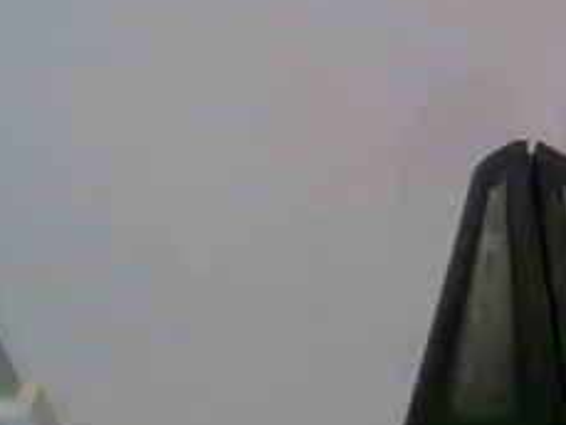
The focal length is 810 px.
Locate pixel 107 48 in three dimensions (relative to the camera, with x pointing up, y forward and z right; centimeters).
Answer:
(10.8, 56.0, -11.1)

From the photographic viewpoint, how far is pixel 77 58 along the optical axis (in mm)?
566

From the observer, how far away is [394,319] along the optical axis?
2.243 ft

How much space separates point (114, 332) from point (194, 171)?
0.18 m

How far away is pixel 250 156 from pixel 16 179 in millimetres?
168

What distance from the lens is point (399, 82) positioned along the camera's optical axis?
553mm

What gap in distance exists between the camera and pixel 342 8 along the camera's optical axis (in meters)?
0.53

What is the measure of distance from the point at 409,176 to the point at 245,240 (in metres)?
0.14

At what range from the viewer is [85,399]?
0.77m

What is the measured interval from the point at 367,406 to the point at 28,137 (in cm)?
37.3

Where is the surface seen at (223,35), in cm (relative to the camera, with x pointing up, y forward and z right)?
(11.6, 54.5, -3.7)

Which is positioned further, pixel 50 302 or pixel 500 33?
pixel 50 302

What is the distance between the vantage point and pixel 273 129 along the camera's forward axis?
58.4 cm

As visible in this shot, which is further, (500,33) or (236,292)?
(236,292)

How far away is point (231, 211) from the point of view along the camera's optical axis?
2.066ft

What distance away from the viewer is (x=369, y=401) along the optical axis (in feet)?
2.46

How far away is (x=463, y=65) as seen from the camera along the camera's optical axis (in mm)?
540

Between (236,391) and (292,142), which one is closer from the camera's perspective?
(292,142)

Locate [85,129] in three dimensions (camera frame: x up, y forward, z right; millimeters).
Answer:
(58, 598, -133)

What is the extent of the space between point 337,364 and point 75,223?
0.25 meters

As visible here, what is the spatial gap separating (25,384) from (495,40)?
0.50 meters
